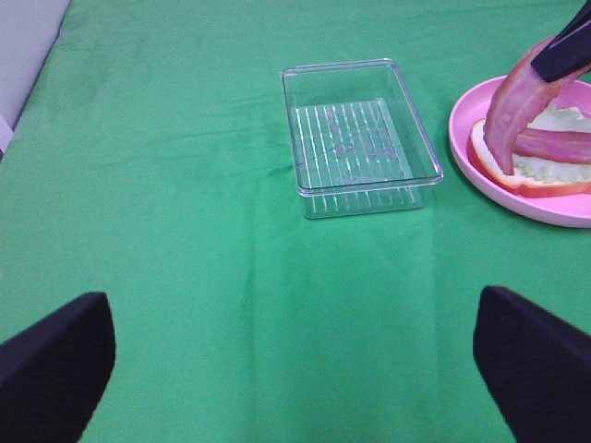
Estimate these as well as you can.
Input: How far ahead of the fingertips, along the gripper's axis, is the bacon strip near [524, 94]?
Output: 11.2 inches
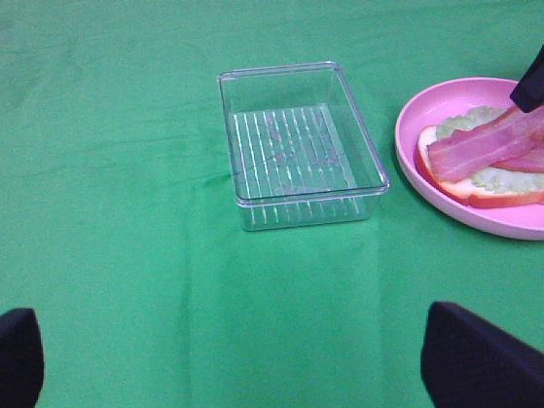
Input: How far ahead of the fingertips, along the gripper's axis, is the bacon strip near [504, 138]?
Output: 13.7 inches
